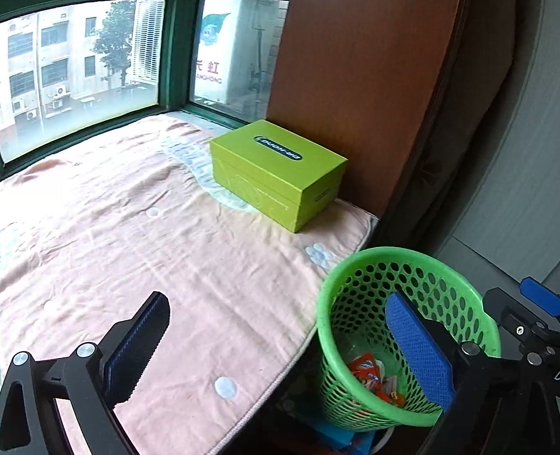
1. Along the camera's optical axis, how much farther is the spot at (98,176) than the green basket located at (364,271)? (Unit: meters) Roughly is fine.
Roughly 0.08m.
2. Estimate depth: the pink blanket located at (102,227). (Unit: meters) Roughly is fine.
Roughly 0.36m.
3. Quick check: how far is the pink blanket located at (102,227) from the green basket located at (364,271)? (Unit: meters) Roughly is fine.
Roughly 0.41m.
4. Taking depth into account, what's the distance between the spot at (227,97) and the spot at (342,212)? (Unit: meters) Roughly is fine.
Roughly 0.61m.
5. how far apart the spot at (454,400) and the spot at (433,287)
(Unit: meters) Roughly is fine.
Roughly 0.40m.
6. Give the 3D distance separating the spot at (375,177) and the spot at (98,176). (Unit: meters) Roughly is fine.
Roughly 0.56m.
7. Which is farther away in this picture, the spot at (433,287) or the spot at (454,400)?
The spot at (433,287).
8. What's the depth to the spot at (375,177)? (Unit: meters) Roughly is fine.
Roughly 0.47m.
